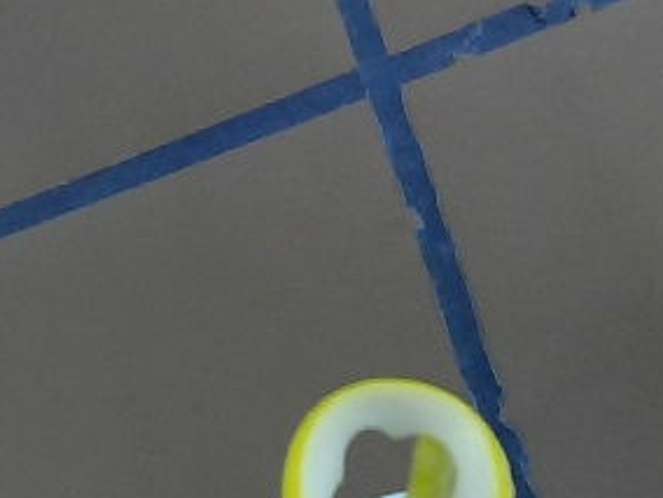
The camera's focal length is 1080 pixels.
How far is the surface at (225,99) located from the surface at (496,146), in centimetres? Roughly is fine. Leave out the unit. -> 8
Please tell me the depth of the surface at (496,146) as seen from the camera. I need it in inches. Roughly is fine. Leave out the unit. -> 12
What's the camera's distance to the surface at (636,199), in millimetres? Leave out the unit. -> 294
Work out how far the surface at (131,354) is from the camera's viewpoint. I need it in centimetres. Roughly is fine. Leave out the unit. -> 33
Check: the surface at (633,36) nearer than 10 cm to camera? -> no
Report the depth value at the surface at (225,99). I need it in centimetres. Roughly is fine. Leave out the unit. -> 33
